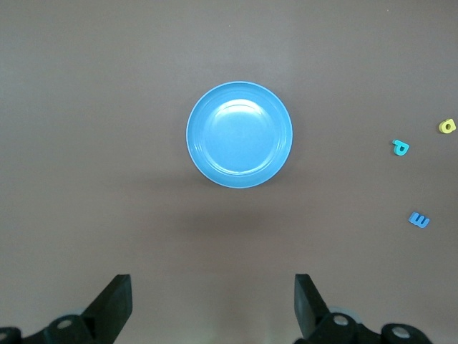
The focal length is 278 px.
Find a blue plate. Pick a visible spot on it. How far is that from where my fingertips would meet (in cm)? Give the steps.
Where the fingertips would meet: pixel (214, 280), depth ≈ 16.4 cm
Blue plate: pixel (239, 133), depth ≈ 53.1 cm
Ahead = object depth - fingertip depth = 53.1 - 16.4 = 36.7 cm
Right of the fingertips ≈ 2.6 cm
Down from the fingertips ≈ -14.1 cm
Straight-line distance = sqrt(ahead^2 + right^2 + down^2) = sqrt(36.7^2 + 2.6^2 + (-14.1)^2) = 39.4 cm
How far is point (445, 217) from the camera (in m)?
0.576
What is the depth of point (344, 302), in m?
0.612
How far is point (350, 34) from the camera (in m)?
0.503
